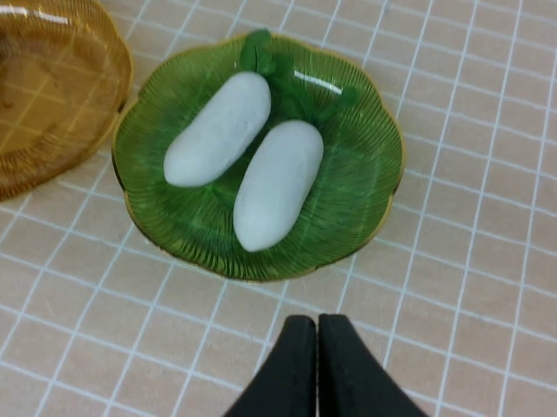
| the green plate at (371, 150) distance from lens (millimeters) | 490 |
| the spot at (468, 142) distance from lens (millimeters) | 512 |
| the spot at (518, 113) distance from lens (millimeters) | 528 |
| the spot at (375, 396) distance from lens (millimeters) | 80 |
| the spot at (517, 351) distance from lens (millimeters) | 428 |
| the spot at (315, 329) distance from lens (millimeters) | 107 |
| more distant of the spot at (517, 361) / the spot at (375, 80) | spot at (375, 80) |
| straight-line distance the spot at (315, 329) to the green plate at (371, 150) (millimeters) | 399 |
